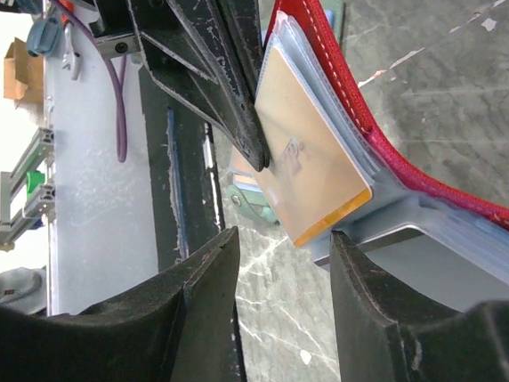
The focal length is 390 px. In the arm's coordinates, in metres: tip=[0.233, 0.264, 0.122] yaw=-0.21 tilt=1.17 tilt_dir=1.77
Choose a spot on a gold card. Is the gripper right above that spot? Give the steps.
Gold card: pixel (312, 182)
Going straight down, the gripper lands at: (299, 239)
Gap right in the picture: about 0.022 m
Gap up in the picture: about 0.018 m
Picture right, in the arm's axes = (cos(yaw), sin(yaw)) = (cos(-0.21), sin(-0.21)) = (0.978, -0.208)
Picture up, in the arm's axes = (-sin(yaw), cos(yaw)) = (0.208, 0.978)
Move = gap right * picture right + gap up * picture up = 0.022 * (0.978, -0.208) + 0.018 * (0.208, 0.978) = (0.025, 0.013) m
New position = tip + move = (0.233, 0.264) + (0.025, 0.013) = (0.258, 0.277) m
Distance to move = sqrt(0.025^2 + 0.013^2) = 0.028 m
Lined up (within 0.02 m)? 0.028 >= 0.02, so no
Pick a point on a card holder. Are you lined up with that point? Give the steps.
Card holder: pixel (296, 3)
Going straight down, the gripper lands at: (299, 239)
Gap right in the picture: about 0.038 m
Gap up in the picture: about 0.066 m
Picture right, in the arm's axes = (cos(yaw), sin(yaw)) = (cos(-0.21), sin(-0.21)) = (0.978, -0.208)
Picture up, in the arm's axes = (-sin(yaw), cos(yaw)) = (0.208, 0.978)
Move = gap right * picture right + gap up * picture up = 0.038 * (0.978, -0.208) + 0.066 * (0.208, 0.978) = (0.051, 0.057) m
New position = tip + move = (0.233, 0.264) + (0.051, 0.057) = (0.284, 0.321) m
Distance to move = sqrt(0.051^2 + 0.057^2) = 0.076 m
Lined up (within 0.02 m)? 0.076 >= 0.02, so no
